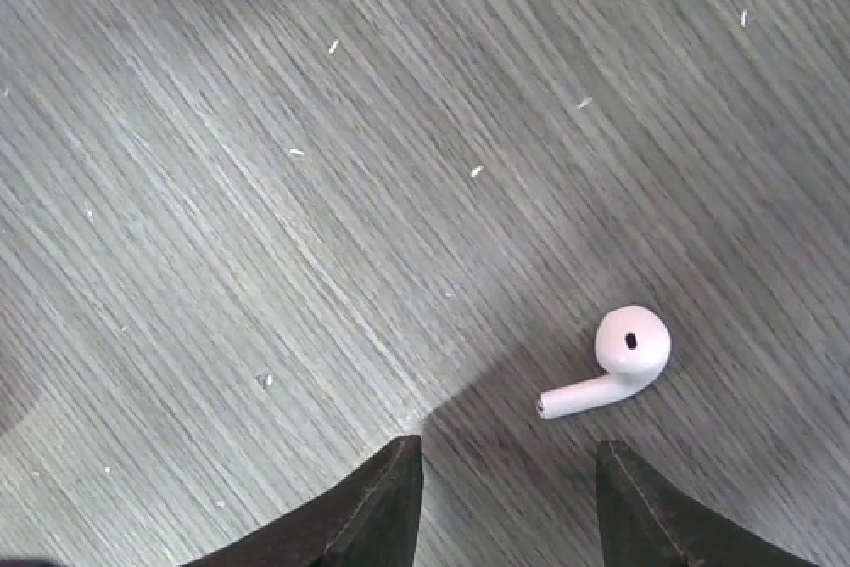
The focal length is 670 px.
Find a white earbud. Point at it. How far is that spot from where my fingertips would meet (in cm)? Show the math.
Where the fingertips would meet: at (507, 452), depth ≈ 14.9 cm
White earbud: at (633, 343), depth ≈ 13.8 cm
Forward = object depth − fingertip depth = 13.8 − 14.9 = -1.1 cm
Right of the fingertips ≈ 2.6 cm
Down from the fingertips ≈ -2.4 cm
Distance = √(forward² + right² + down²) = √((-1.1)² + 2.6² + (-2.4)²) = 3.7 cm
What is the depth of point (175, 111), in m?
0.16
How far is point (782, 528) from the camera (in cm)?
14.8
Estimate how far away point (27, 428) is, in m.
0.17
